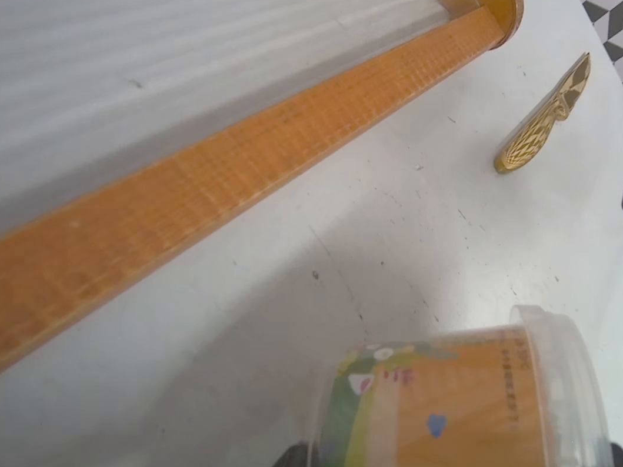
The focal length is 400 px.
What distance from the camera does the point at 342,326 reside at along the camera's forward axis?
146mm

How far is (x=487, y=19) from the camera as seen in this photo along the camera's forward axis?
208 millimetres

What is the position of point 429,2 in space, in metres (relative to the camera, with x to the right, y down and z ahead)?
(0.066, -0.122, 0.212)

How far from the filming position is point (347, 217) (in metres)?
0.158

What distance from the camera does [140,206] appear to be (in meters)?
0.114

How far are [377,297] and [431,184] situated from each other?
0.207 feet

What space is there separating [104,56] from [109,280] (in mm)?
63

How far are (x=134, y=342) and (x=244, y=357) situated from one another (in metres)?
0.028

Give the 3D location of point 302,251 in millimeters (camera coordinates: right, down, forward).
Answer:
(-2, 6, 147)

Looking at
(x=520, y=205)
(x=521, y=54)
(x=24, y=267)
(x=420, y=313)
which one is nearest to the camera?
(x=24, y=267)

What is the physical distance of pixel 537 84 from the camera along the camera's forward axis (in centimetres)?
25.8

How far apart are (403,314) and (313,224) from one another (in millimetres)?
50

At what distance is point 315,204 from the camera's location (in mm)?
153

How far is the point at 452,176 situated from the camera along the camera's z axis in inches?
7.57

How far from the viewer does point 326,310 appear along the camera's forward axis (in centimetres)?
14.5

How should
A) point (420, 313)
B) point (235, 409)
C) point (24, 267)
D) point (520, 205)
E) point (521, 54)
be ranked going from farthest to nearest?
1. point (521, 54)
2. point (520, 205)
3. point (420, 313)
4. point (235, 409)
5. point (24, 267)

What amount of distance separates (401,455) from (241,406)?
0.063 metres

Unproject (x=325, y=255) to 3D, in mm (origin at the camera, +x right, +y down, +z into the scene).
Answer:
(6, 8, 150)

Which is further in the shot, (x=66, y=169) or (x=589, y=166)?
(x=589, y=166)

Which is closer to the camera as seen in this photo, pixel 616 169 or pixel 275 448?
pixel 275 448

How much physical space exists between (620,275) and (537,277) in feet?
0.367

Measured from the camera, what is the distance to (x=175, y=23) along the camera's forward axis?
0.144 metres
